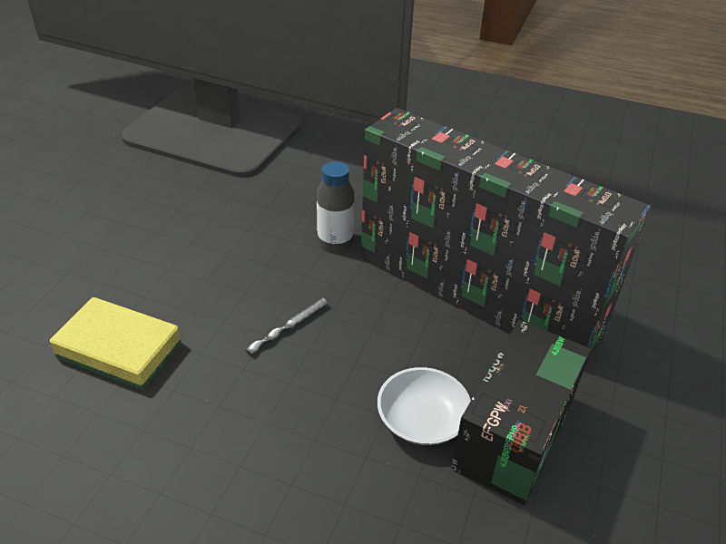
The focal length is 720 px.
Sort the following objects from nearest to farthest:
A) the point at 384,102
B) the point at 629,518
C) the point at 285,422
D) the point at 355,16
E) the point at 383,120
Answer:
1. the point at 629,518
2. the point at 285,422
3. the point at 383,120
4. the point at 355,16
5. the point at 384,102

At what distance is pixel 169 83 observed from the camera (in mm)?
1156

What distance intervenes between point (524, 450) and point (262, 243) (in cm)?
42.4

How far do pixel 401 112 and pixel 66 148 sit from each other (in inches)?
20.44

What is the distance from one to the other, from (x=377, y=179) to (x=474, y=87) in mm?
487

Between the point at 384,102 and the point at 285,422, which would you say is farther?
the point at 384,102

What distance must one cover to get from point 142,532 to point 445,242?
39.5 centimetres

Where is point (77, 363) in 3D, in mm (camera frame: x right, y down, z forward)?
(-283, 90, 716)

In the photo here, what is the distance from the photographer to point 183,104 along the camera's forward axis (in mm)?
1088

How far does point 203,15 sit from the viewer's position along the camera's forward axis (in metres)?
0.928

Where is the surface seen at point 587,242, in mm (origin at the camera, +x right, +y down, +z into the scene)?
(200, -26, 643)

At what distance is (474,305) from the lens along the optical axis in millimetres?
776

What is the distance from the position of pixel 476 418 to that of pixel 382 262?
0.926ft

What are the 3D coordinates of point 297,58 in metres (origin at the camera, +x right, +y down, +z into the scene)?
(-0.083, -0.269, 0.910)

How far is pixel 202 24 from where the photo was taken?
3.076 ft

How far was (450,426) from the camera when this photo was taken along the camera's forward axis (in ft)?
2.200

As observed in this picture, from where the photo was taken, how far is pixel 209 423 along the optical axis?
2.207ft

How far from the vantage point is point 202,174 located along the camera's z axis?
97.2 centimetres

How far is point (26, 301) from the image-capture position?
785mm

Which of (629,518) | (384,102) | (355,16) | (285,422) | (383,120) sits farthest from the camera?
(384,102)

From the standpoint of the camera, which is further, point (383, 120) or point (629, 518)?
point (383, 120)

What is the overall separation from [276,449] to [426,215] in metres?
0.278
